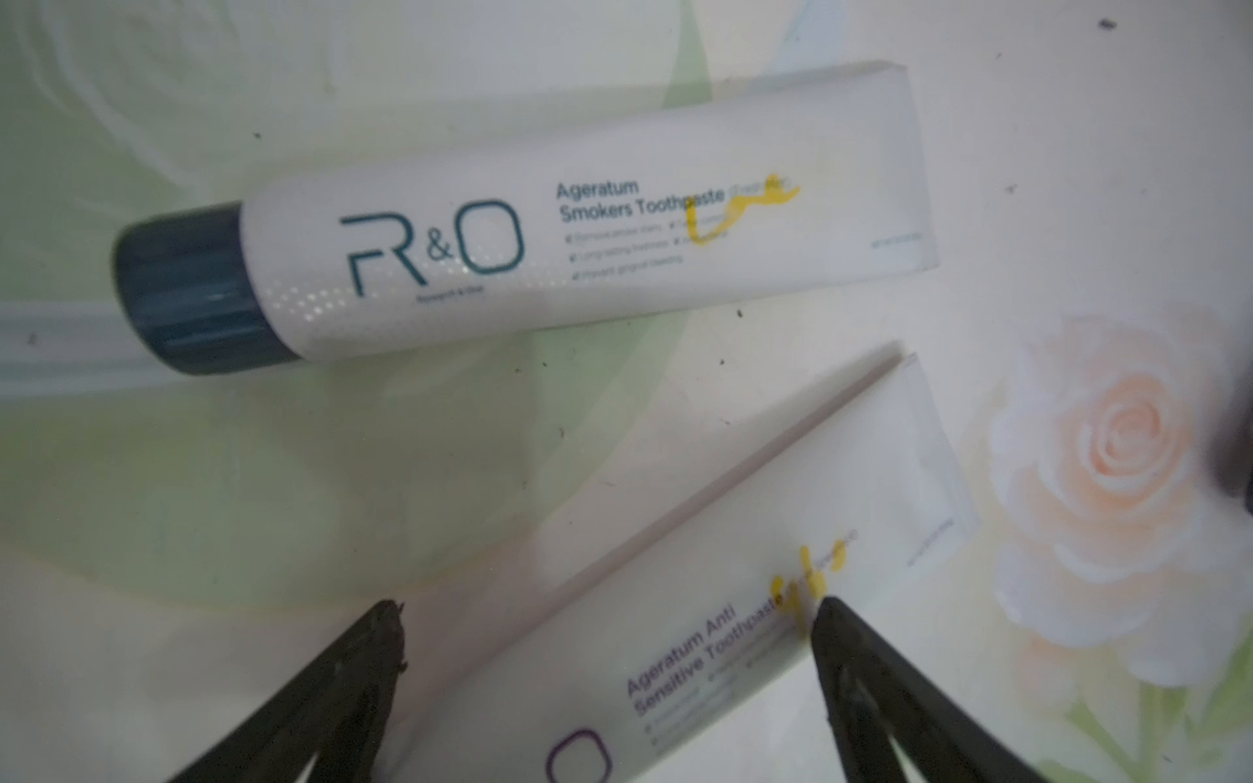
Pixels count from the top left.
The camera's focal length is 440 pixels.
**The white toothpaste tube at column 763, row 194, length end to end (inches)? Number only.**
6.5

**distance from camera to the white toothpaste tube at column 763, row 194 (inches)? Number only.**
3.7

